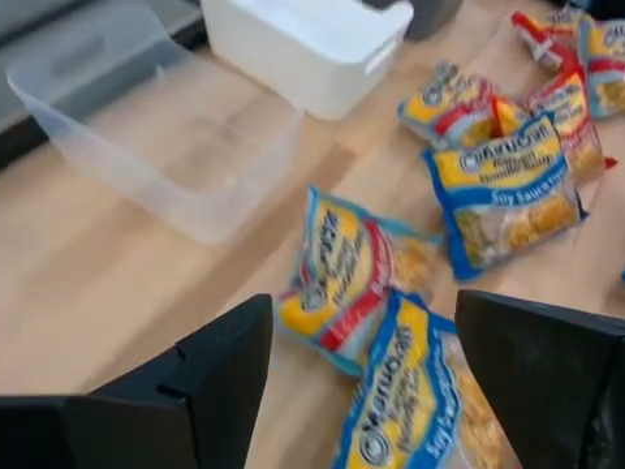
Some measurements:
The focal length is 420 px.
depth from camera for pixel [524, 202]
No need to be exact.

0.37 m.

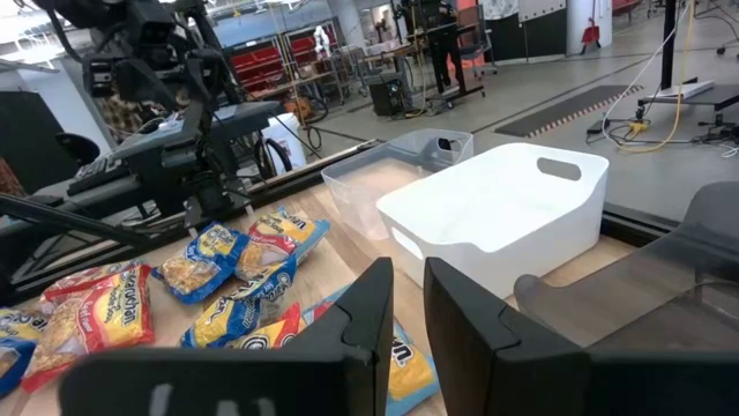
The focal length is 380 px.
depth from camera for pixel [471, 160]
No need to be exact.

0.45 m.

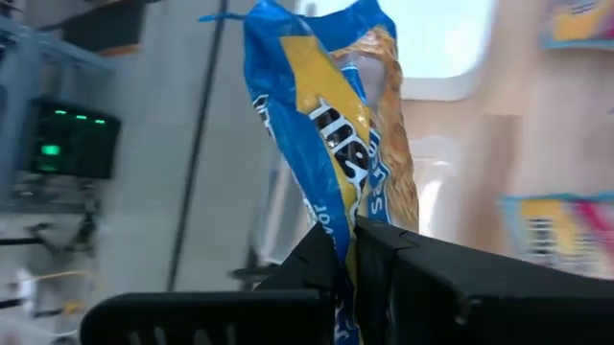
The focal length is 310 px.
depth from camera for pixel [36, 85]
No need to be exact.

1.97 m.

